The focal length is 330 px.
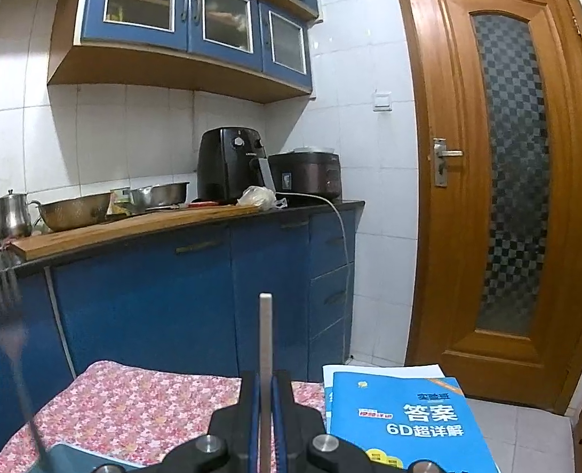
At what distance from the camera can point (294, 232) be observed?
3.537 feet

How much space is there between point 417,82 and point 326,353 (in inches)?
47.76

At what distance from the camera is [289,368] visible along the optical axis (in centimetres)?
111.7

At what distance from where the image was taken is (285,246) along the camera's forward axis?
3.423 feet

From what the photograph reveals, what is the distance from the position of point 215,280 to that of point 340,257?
66.4cm

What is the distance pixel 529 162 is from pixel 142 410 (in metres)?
1.35

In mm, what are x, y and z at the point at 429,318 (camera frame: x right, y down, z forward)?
(566, 310, 1217)

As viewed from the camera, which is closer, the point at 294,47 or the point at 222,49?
the point at 222,49

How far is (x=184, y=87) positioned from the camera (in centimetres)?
123.1

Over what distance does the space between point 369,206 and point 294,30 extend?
91.6 centimetres

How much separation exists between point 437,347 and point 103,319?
1.23m

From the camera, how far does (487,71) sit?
976 millimetres

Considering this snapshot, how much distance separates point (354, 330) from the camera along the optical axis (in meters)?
1.55

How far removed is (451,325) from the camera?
1.18 m

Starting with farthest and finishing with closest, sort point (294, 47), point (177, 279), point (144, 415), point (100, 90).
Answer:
point (294, 47) > point (100, 90) > point (177, 279) > point (144, 415)

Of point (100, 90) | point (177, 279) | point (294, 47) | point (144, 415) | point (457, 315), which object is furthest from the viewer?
point (294, 47)

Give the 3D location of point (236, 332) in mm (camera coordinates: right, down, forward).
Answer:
(-153, 270, 888)

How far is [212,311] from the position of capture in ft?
2.67

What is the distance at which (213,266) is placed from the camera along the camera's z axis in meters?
0.81

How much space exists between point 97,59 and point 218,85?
0.59m

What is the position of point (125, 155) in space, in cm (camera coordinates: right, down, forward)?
(-59.2, -32.0, 107.5)

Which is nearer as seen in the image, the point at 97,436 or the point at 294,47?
the point at 97,436
